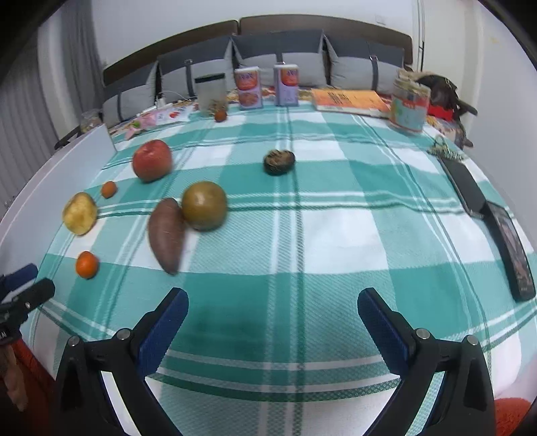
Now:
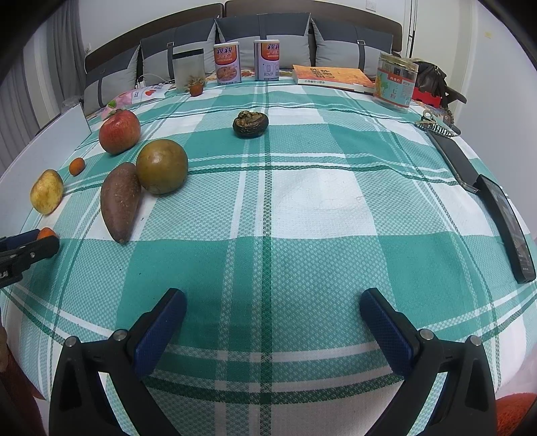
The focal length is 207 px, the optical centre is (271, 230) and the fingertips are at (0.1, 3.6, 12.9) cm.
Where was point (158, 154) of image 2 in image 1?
[203, 197]
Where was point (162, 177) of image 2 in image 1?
[207, 217]
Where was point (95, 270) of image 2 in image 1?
[146, 296]
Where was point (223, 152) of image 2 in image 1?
[256, 189]
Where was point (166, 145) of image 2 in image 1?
[209, 189]
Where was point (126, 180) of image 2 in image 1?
[173, 218]
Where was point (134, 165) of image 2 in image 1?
[178, 204]
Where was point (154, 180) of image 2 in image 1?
[200, 219]
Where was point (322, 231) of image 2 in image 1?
[344, 266]
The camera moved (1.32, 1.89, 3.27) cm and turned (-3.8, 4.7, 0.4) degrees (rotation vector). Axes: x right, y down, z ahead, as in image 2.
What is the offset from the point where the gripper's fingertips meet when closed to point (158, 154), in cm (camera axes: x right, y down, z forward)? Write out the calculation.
Same point in image 1: (203, 197)
Lens distortion: too large to triangulate
Depth ~ 14.1 cm
Right of the camera ~ -9.1 cm
Down from the camera ~ -6.2 cm
Offset = (right, down, depth) - fingertips = (-9.1, -6.2, 14.1) - (0.1, 3.6, 12.9) = (-9.2, -9.8, 1.2) cm
Between the fingers? no
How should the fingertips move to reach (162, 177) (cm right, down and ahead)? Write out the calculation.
Same point in image 1: (207, 217)
Lens distortion: too large to triangulate
Depth ~ 14.6 cm
Right of the camera ~ -8.7 cm
Down from the camera ~ -4.3 cm
Offset = (right, down, depth) - fingertips = (-8.7, -4.3, 14.6) - (0.1, 3.6, 12.9) = (-8.8, -7.9, 1.7) cm
Between the fingers? no
